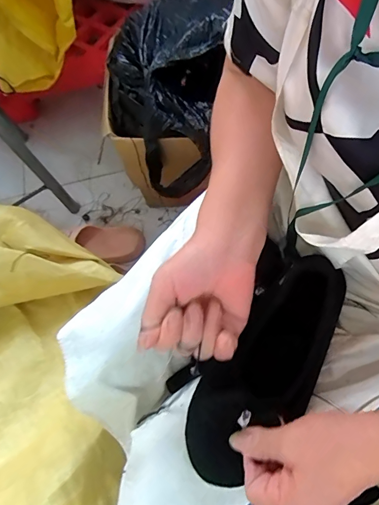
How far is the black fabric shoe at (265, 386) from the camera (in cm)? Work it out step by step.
Edge pixels: (345, 281), (190, 461)
Physical span across the view ≈ 21.6 cm
Span in pixels = √((345 - 190)² + (461 - 281)²) = 238 px
Focal length ≈ 380 px
Distance from the camera = focal length × physical span / span in pixels = 380 × 21.6 / 238 = 34.5 cm
